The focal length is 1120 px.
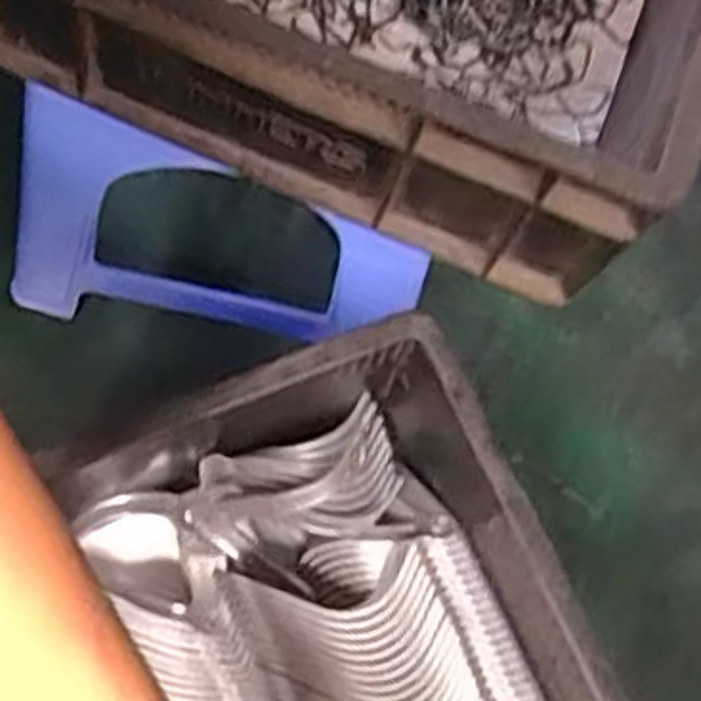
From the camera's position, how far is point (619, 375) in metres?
0.793

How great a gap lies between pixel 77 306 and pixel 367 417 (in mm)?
240

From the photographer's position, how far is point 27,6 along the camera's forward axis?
44.9 cm

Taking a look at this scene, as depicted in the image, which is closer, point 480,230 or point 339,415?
point 480,230

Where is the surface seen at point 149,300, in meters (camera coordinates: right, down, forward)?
(-0.127, -0.031, 0.701)

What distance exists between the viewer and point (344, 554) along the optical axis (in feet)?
1.859

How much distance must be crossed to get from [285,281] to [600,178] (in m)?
0.418

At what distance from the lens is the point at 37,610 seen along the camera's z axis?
0.315m

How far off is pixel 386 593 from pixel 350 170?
0.642 ft

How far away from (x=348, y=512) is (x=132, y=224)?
1.083 feet

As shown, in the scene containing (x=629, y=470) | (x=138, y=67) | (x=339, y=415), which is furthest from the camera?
(x=629, y=470)

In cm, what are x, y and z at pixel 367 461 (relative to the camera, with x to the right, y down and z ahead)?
(0.7, 5.3, 56.5)

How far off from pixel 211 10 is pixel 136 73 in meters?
0.080

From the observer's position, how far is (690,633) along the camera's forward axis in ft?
2.476

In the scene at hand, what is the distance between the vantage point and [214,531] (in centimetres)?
56.3

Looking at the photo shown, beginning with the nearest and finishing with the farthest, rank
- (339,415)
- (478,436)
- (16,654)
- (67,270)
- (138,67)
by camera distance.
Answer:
1. (16,654)
2. (138,67)
3. (478,436)
4. (339,415)
5. (67,270)

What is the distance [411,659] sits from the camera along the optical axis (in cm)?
53.3

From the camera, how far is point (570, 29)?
554 mm

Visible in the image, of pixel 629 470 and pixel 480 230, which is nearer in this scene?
pixel 480 230

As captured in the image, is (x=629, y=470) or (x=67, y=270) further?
(x=629, y=470)

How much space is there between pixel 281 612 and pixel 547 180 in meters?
0.236

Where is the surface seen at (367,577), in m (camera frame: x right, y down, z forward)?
(0.007, 0.108, 0.569)

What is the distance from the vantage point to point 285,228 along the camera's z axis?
2.542 feet
